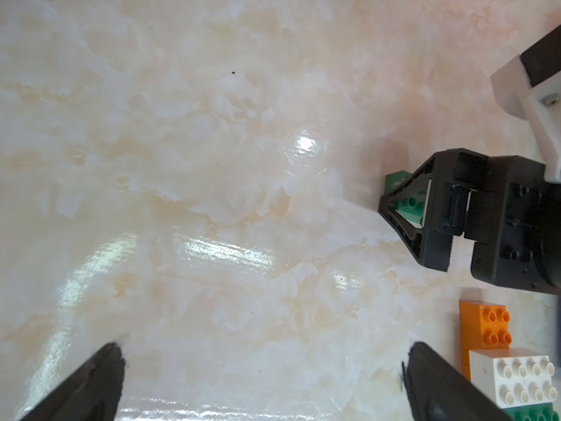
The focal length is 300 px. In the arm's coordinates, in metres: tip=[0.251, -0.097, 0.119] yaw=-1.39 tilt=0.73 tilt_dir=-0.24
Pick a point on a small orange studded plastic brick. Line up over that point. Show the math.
Small orange studded plastic brick: at (484, 317)
Where the gripper would land: (211, 300)
Offset right in the image ≈ 0.223 m
Offset up in the image ≈ -0.022 m
Image right, in the arm's axes = (cos(yaw), sin(yaw)) = (cos(-1.39), sin(-1.39)) = (0.180, -0.984)
Image up, in the arm's axes = (-sin(yaw), cos(yaw)) = (0.984, 0.180)
Move = offset right × image right + offset up × image up = 0.223 × (0.180, -0.984) + (-0.022) × (0.984, 0.180) = (0.018, -0.223) m
Goal = tip + move = (0.251, -0.097) + (0.018, -0.223) = (0.269, -0.320) m
Distance to move = √(0.018² + (-0.223)²) = 0.224 m
Lined up to begin with (within 0.02 m)? 0.224 ≥ 0.02, so no
